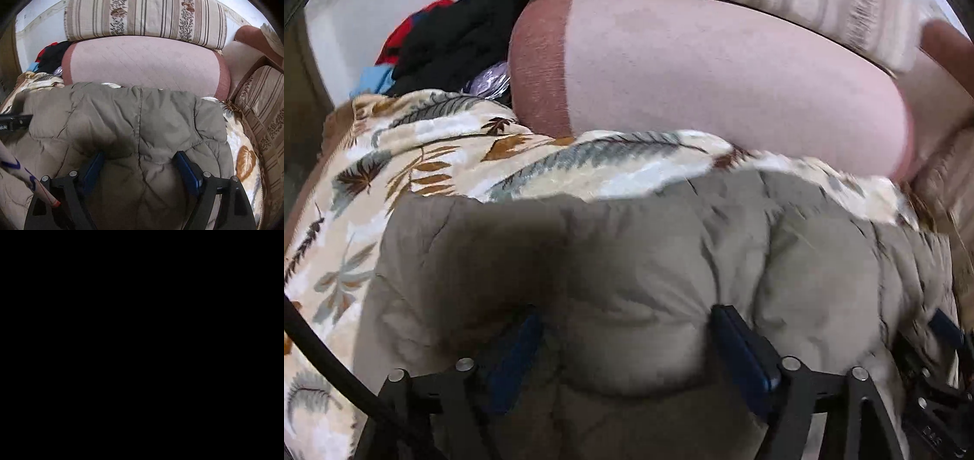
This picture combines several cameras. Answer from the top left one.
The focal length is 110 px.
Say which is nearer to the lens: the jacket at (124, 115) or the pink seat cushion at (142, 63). The jacket.
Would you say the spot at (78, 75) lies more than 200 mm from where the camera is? Yes.
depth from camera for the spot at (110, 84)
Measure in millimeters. Roughly 391 mm.
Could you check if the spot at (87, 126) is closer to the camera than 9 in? Yes.
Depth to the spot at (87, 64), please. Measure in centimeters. Roughly 35 cm.
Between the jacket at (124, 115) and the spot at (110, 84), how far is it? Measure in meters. Roughly 0.30 m.
